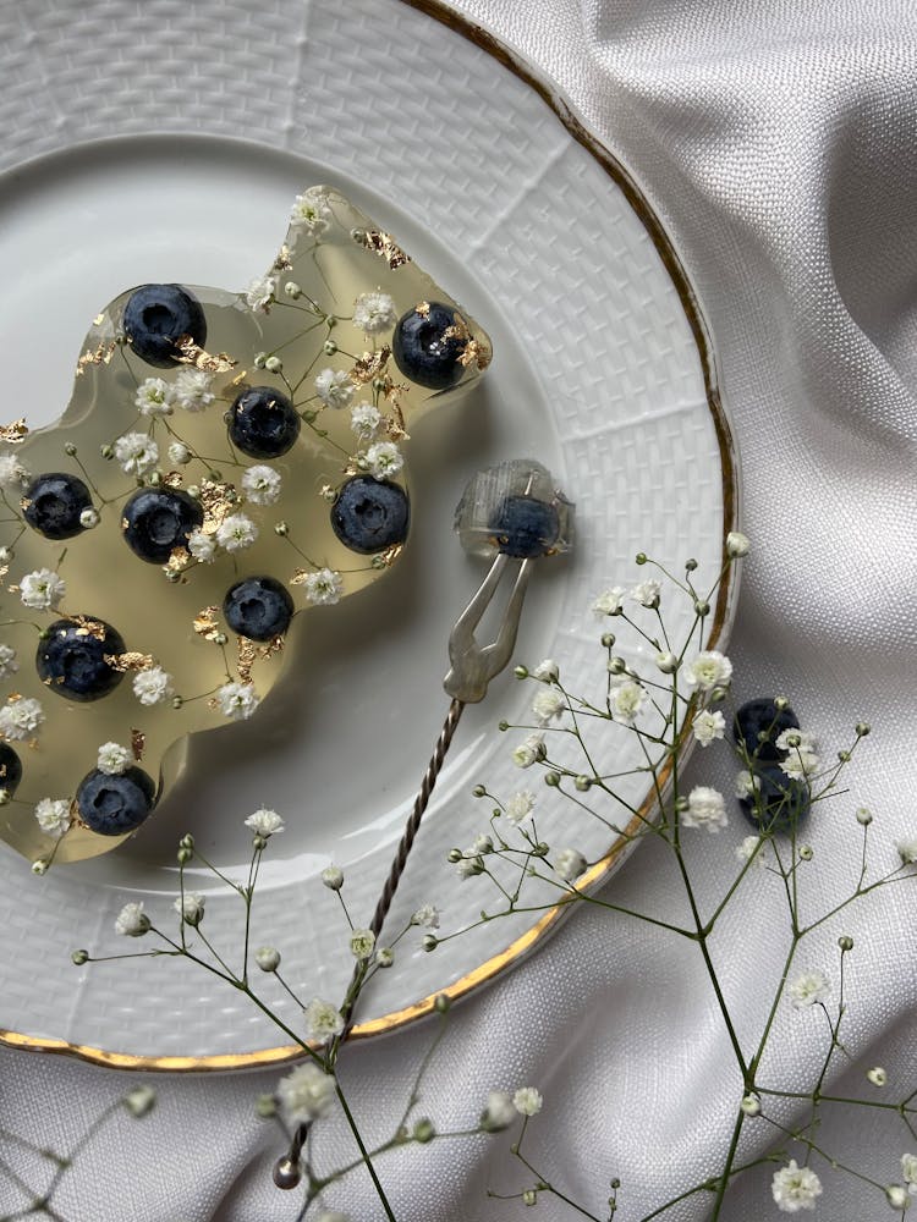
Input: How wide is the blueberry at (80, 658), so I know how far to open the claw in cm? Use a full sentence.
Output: A gripper closing on the blueberry at (80, 658) needs an opening of about 1.6cm.
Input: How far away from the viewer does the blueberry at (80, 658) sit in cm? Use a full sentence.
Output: Measured from the camera, the blueberry at (80, 658) is 28.9cm away.
